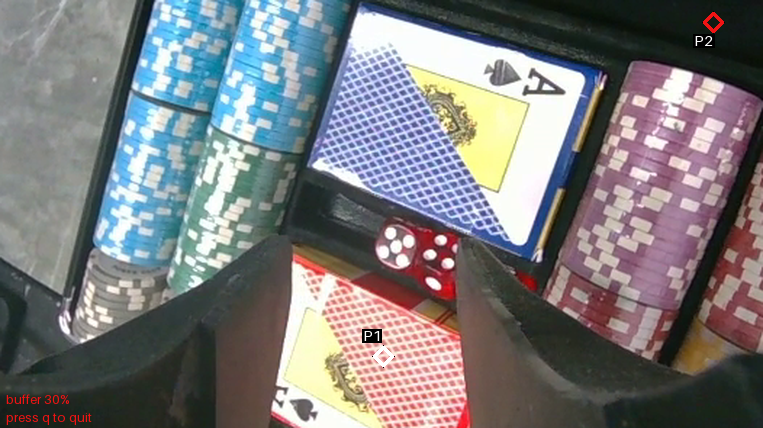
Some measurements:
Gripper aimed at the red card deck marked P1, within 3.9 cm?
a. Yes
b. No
b
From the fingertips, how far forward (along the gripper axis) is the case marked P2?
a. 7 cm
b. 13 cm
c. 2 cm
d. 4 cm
a
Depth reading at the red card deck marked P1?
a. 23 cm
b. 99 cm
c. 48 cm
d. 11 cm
a
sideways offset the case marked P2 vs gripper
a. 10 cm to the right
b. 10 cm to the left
a
